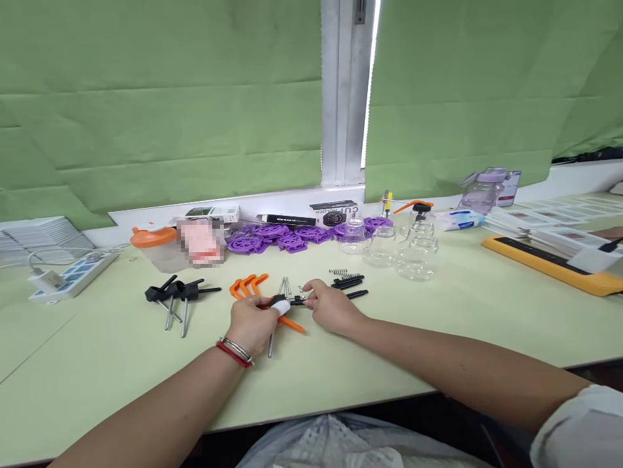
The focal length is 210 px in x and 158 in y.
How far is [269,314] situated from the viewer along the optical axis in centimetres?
29.3

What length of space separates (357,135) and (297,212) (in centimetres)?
37.1

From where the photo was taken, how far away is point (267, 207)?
2.262 ft

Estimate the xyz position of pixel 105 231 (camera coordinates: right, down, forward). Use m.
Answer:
(-0.665, -0.011, 0.620)

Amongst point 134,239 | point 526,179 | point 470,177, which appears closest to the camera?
point 134,239

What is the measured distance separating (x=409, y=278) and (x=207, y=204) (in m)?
0.59

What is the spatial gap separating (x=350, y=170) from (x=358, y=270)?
477 millimetres

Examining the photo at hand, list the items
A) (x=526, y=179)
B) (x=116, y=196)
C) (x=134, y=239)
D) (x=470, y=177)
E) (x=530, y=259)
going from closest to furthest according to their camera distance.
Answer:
1. (x=134, y=239)
2. (x=530, y=259)
3. (x=116, y=196)
4. (x=470, y=177)
5. (x=526, y=179)

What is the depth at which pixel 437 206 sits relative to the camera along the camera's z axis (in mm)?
856

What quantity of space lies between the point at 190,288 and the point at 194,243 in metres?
0.16

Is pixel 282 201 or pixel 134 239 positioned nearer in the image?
pixel 134 239

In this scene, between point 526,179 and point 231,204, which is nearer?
point 231,204

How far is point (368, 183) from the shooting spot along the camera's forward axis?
69.4cm

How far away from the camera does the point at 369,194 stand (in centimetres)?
71.7

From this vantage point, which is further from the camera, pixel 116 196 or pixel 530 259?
pixel 116 196

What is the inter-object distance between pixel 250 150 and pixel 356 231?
41.2 cm

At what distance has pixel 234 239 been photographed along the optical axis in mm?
604

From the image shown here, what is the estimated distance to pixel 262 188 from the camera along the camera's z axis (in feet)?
2.15

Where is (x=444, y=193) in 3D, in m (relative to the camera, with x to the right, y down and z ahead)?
(0.478, -0.196, 0.789)

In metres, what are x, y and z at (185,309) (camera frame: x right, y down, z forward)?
(-0.233, 0.183, 0.366)

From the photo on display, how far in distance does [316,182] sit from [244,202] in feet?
0.83

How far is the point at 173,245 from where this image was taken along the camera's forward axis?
1.568 feet

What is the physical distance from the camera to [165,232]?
45.4 cm
